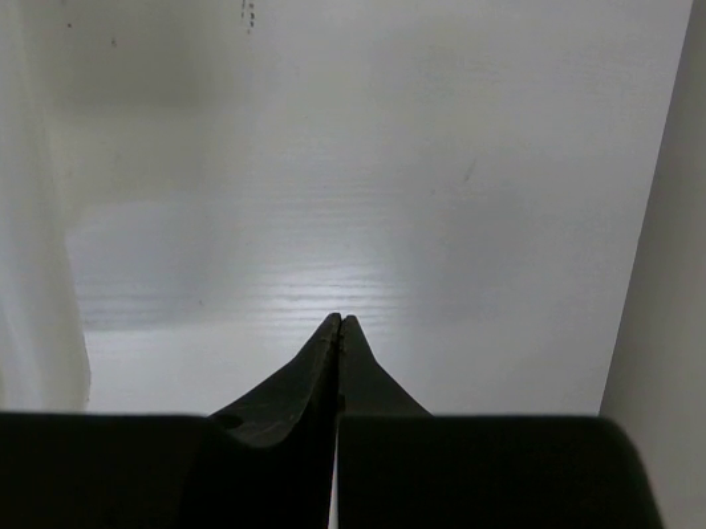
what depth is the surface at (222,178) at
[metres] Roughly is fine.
0.24 metres from the camera.
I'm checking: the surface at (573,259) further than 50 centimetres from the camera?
no
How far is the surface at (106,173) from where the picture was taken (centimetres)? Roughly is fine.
Estimated at 23 centimetres.
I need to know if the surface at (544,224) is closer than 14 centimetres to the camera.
no
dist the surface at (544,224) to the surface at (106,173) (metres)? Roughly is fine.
I'd say 0.23 metres.
